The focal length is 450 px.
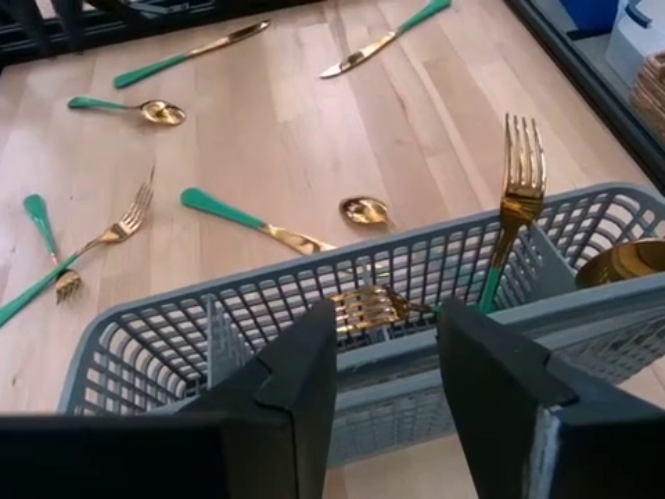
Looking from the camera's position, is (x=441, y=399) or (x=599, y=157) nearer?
(x=441, y=399)

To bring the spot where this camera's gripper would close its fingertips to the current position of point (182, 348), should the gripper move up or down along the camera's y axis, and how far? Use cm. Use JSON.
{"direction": "down", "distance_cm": 4.7}

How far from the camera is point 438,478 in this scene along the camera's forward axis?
29.8 centimetres

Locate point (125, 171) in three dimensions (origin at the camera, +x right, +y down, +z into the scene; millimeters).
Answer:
(-228, -86, 502)

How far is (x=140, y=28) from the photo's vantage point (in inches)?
25.64

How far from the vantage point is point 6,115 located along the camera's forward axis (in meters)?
0.588

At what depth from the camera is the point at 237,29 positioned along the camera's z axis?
642 mm

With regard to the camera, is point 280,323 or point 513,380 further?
point 280,323

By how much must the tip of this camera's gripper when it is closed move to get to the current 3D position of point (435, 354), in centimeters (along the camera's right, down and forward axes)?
(2.1, 1.6, 4.0)

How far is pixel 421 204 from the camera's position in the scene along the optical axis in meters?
0.429

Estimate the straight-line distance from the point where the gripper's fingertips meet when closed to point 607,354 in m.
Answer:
0.151

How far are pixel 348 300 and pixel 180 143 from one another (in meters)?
0.352

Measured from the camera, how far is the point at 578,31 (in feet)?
6.682

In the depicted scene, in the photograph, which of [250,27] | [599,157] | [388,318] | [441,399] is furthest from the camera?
[250,27]

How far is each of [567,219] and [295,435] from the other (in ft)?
0.820

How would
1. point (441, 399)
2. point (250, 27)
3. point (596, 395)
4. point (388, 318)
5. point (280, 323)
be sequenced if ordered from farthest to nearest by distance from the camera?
1. point (250, 27)
2. point (280, 323)
3. point (388, 318)
4. point (441, 399)
5. point (596, 395)

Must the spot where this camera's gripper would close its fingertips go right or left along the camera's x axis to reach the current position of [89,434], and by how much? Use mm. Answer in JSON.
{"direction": "left", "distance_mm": 32}

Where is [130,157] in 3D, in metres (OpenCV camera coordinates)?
(-0.227, -0.104, 0.513)

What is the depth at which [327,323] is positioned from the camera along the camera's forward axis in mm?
90

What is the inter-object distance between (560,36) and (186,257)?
0.495 metres

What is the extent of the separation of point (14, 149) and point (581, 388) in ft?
2.142

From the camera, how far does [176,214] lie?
0.457 m

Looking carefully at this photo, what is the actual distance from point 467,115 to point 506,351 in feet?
1.512

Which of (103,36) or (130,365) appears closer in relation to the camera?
(130,365)

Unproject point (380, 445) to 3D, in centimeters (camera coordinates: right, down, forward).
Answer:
(3.0, 12.1, 27.8)

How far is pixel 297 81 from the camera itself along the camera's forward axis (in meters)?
0.561

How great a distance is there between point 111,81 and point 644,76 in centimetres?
170.8
